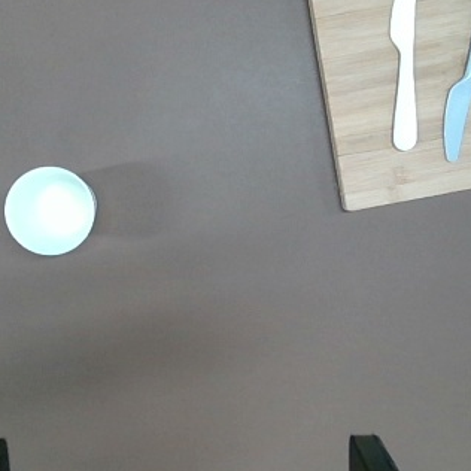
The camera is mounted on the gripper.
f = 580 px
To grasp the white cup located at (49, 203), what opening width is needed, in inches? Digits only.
3.1
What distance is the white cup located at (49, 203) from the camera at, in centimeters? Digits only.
52.0
